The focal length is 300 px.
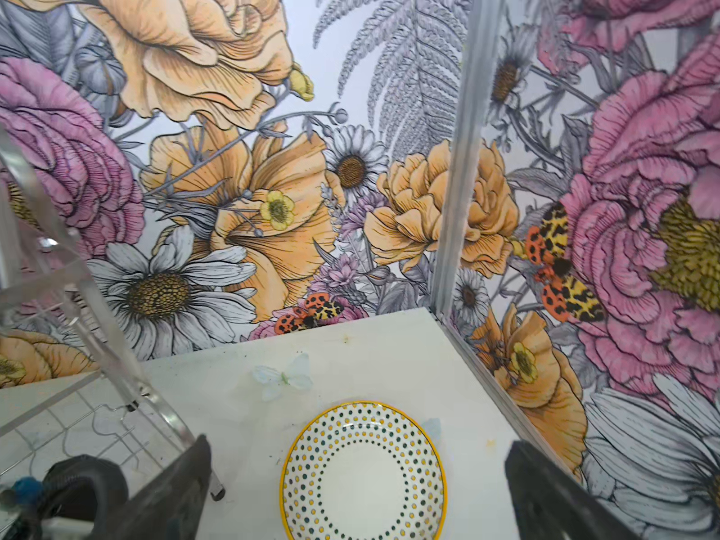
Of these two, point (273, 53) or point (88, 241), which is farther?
point (88, 241)

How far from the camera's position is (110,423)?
467 millimetres

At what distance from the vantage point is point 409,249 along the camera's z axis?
65.8cm

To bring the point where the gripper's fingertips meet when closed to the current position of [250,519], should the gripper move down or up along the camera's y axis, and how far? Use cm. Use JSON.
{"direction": "down", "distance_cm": 23.3}

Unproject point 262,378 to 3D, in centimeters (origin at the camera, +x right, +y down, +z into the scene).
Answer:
(-17.7, 18.5, 54.0)

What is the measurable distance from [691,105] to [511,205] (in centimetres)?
22.8

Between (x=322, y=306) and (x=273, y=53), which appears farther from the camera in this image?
(x=322, y=306)

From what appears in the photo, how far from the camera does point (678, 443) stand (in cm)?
31.4

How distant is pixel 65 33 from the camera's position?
37.4 centimetres

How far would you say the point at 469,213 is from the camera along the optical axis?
0.60 m

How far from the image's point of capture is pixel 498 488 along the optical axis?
38.6cm

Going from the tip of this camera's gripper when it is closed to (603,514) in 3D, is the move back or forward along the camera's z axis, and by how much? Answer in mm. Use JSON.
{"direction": "back", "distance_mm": 31}

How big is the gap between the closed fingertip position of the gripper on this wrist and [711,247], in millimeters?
377

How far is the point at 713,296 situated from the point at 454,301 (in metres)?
0.44

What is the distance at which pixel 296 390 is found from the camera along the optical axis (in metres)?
0.52

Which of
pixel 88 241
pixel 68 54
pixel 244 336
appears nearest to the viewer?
pixel 68 54

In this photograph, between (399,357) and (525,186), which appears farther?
(399,357)

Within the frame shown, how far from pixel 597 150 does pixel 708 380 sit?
0.811 feet

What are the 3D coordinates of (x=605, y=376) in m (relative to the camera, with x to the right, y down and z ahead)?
(0.314, 0.129, 0.382)

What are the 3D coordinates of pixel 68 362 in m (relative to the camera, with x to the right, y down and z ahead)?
(-0.532, 0.158, 0.540)

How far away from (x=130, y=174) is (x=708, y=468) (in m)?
0.77

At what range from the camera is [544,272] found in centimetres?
45.2

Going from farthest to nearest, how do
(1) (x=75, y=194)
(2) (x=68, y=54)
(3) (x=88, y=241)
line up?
1. (3) (x=88, y=241)
2. (1) (x=75, y=194)
3. (2) (x=68, y=54)

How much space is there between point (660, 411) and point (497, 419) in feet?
0.65

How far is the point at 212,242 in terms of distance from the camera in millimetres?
525

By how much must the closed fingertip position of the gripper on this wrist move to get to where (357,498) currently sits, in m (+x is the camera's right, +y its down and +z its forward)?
(-0.002, 0.220, 0.283)

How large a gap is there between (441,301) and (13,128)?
0.76m
